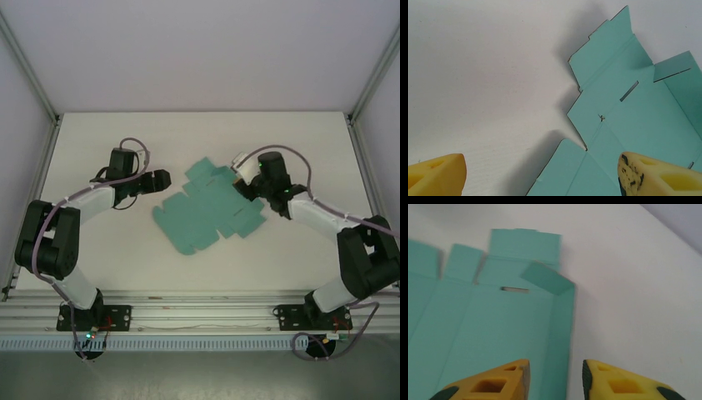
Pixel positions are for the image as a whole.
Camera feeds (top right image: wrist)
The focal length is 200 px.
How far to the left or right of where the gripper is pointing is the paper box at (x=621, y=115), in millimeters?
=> right by 93 mm
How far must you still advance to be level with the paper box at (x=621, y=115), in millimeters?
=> around 127 mm
